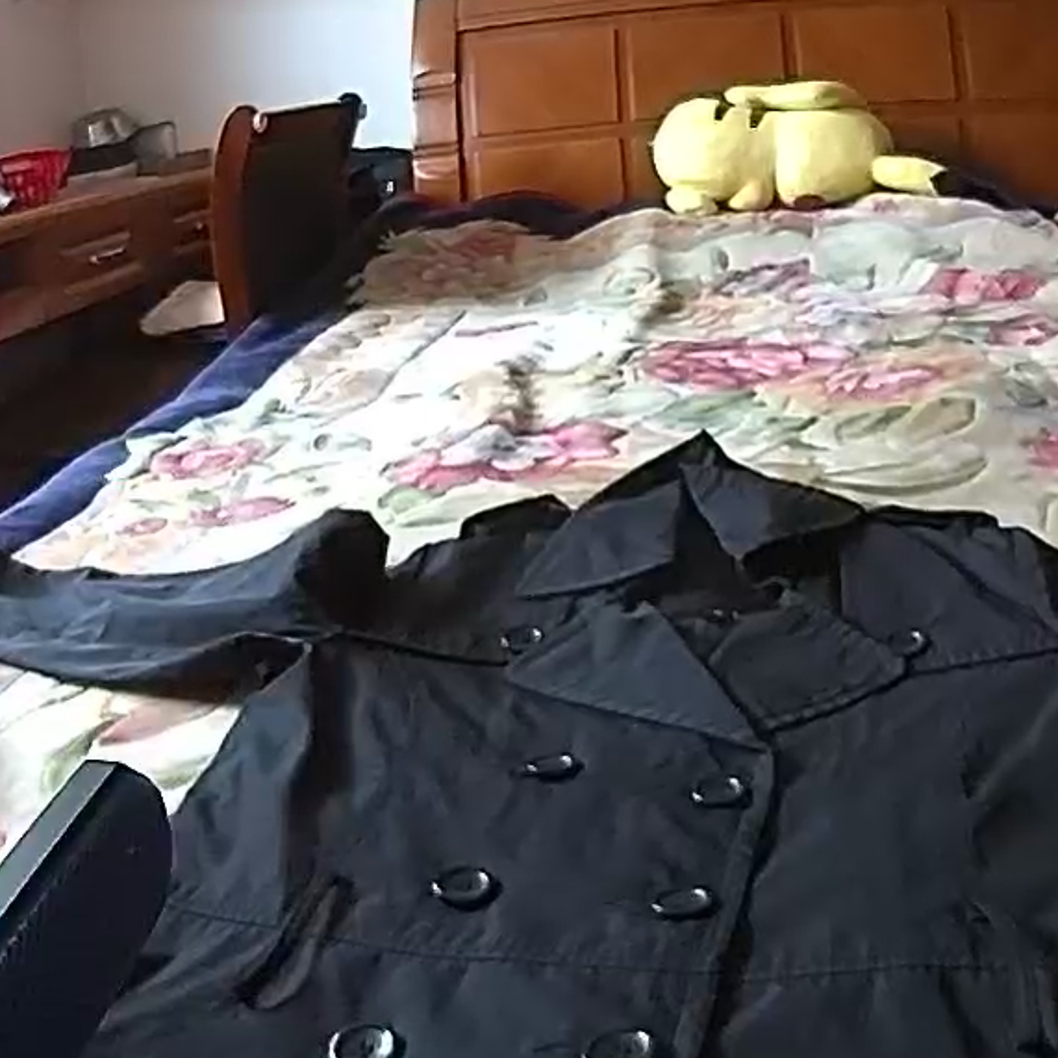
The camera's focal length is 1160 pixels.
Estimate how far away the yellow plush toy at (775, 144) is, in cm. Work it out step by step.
Physical span ~ 36.4 cm
Opposite edges: (652, 157), (888, 134)
Span in the image = sqrt((888 - 652)**2 + (157 - 134)**2) = 237 px
Distance from the camera = focal length * physical span / span in the image = 1160 * 36.4 / 237 = 178.2 cm
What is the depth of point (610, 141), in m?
2.095
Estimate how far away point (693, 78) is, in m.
2.043
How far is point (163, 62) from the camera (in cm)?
230.4
